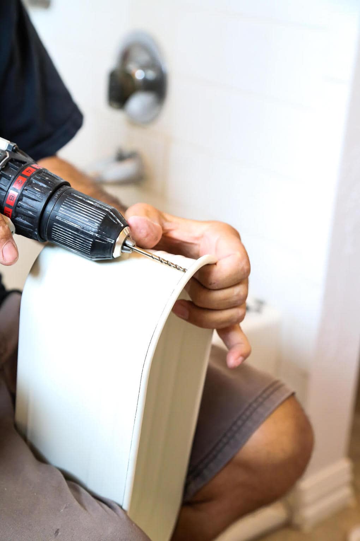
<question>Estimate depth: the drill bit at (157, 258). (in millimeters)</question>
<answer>Approx. 667 millimeters</answer>
